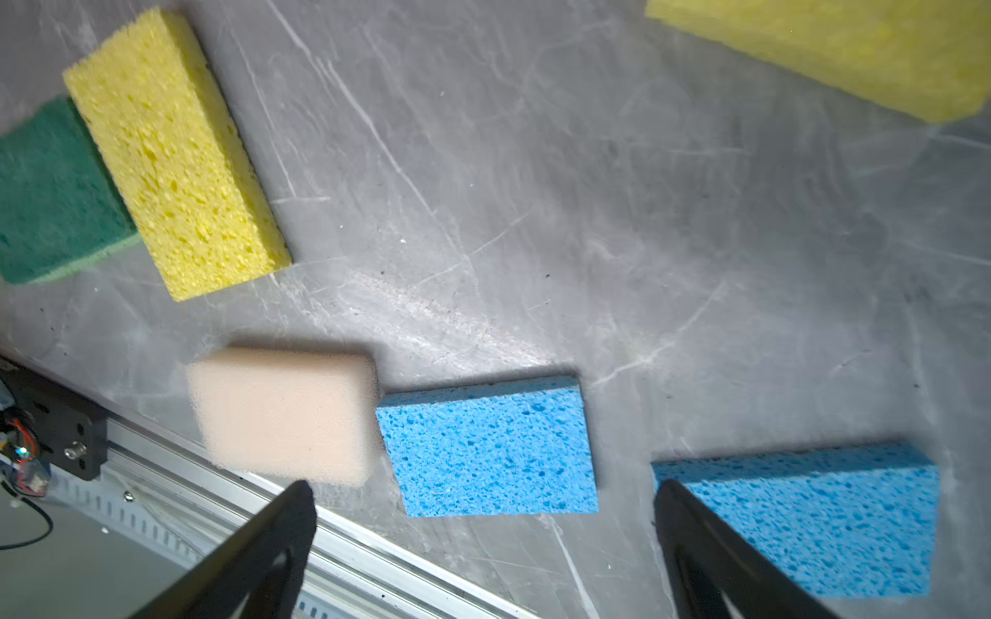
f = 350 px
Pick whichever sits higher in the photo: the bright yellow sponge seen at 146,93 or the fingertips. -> the bright yellow sponge seen at 146,93
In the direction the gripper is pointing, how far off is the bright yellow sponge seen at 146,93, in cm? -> 13.7cm
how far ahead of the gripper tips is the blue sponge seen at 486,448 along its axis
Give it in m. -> 0.084m
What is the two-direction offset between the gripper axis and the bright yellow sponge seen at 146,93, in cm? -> left 17.4cm; up 9.8cm
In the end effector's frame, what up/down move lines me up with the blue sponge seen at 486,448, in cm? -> down 7.4cm
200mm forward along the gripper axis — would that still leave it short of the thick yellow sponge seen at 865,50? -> no
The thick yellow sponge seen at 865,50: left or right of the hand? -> right
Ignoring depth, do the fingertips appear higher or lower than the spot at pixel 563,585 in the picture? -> higher
